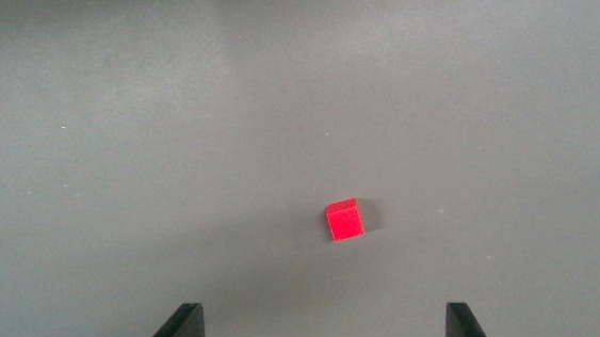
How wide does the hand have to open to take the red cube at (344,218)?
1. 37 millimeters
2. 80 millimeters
1
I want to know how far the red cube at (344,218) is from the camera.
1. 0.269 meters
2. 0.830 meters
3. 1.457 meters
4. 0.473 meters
4
